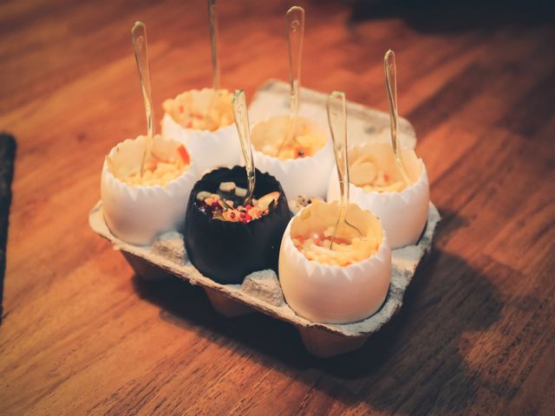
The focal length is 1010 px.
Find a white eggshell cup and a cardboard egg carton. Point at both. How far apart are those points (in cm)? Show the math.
White eggshell cup: pixel (331, 280), depth ≈ 40.8 cm
Cardboard egg carton: pixel (268, 281), depth ≈ 43.4 cm
Difference in the image plane ≈ 2.6 cm
Depth difference = 43.4 − 40.8 = 2.6 cm
Straight-line distance = √(difference in the image plane² + depth difference²) = √(2.6² + 2.6²) = 3.7 cm
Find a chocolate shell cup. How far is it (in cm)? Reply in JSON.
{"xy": [235, 237], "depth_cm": 42.9}
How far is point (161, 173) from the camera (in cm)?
46.2
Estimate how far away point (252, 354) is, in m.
0.449
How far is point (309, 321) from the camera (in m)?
0.423
